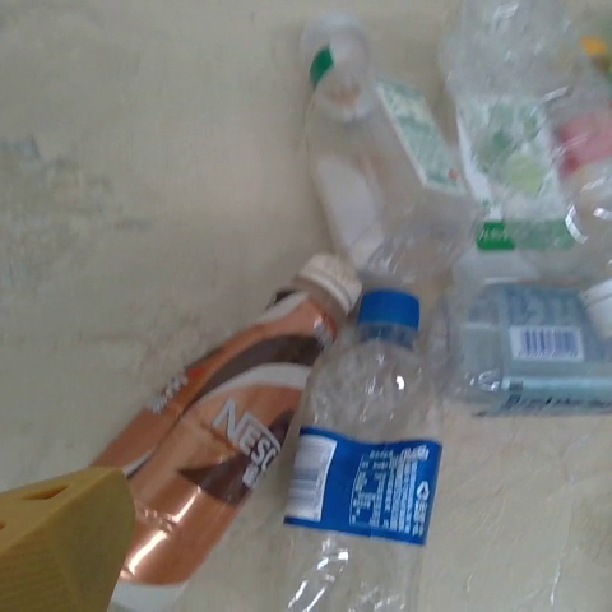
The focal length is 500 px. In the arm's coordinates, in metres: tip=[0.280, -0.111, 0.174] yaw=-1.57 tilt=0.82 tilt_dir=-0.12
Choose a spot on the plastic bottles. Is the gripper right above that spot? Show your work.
Plastic bottles: at (361, 472)
Spot straight below the gripper: (332, 487)
Gap right in the picture ≈ 0.012 m
Gap up in the picture ≈ 0.006 m
Picture right, in the arm's axes = (cos(yaw), sin(yaw)) = (cos(-1.57), sin(-1.57)) = (0.001, -1.000)
Picture up, in the arm's axes = (-sin(yaw), cos(yaw)) = (1.000, 0.001)
Move = gap right × picture right + gap up × picture up = 0.012 × (0.001, -1.000) + 0.006 × (1.000, 0.001) = (0.006, -0.012) m
Target = tip + move = (0.280, -0.111) + (0.006, -0.012) = (0.286, -0.123) m
Length of the move = √(0.006² + (-0.012)²) = 0.013 m
Lined up (within 0.02 m)? 0.013 < 0.02, so yes
